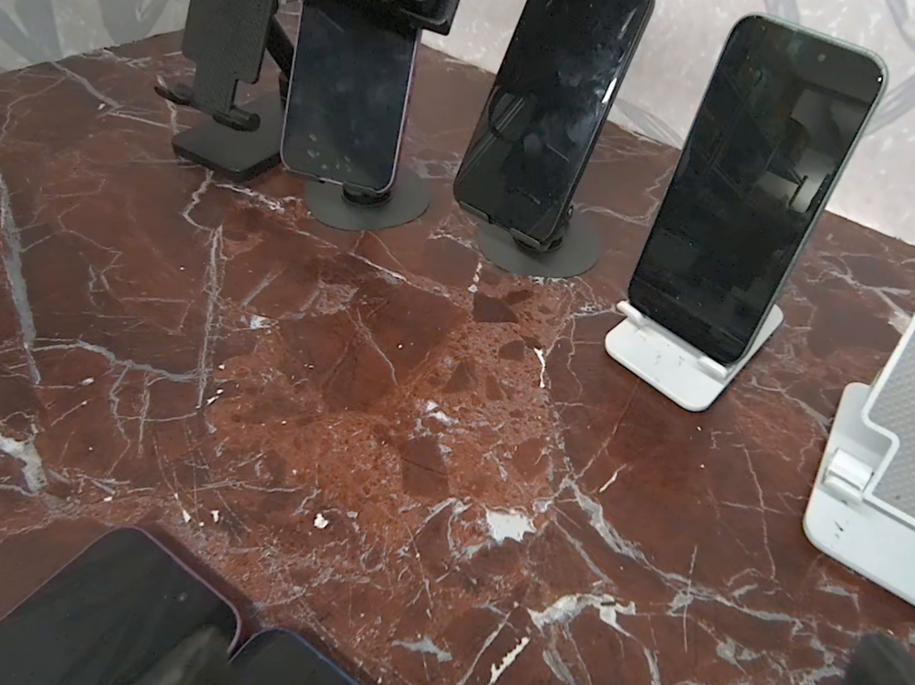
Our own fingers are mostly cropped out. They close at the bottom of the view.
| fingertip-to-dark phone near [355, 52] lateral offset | Left by 108 mm. |
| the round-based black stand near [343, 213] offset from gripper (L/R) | Left by 131 mm. |
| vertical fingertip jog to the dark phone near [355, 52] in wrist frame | Up by 50 mm. |
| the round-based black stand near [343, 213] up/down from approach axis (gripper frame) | Down by 45 mm. |
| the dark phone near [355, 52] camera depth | 364 mm. |
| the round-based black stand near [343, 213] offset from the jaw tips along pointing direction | 334 mm. |
